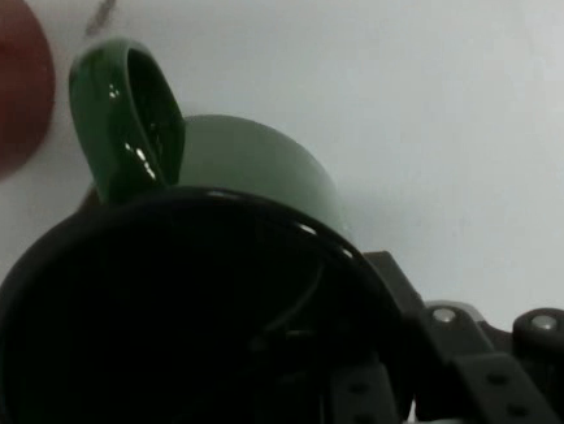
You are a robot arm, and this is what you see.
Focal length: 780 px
**Question:** Point (473, 379) or point (395, 17): which one is nearer the camera? Reply in plain English.
**Answer:** Closer: point (473, 379)

**Question:** What's the z-distance of point (507, 158) from the camera (centimeters)? Reply in plain English.
**Answer:** Approximately 28.8 centimeters.

**Question:** Tell me the distance between the camera and point (397, 203). Use centimeters. Reply in plain English.
**Answer:** Estimated at 29.2 centimeters.

**Question:** Where along the depth axis is point (104, 8), counting from the camera (centimeters)? Reply in plain English.
**Answer:** It's roughly 28.1 centimeters from the lens.

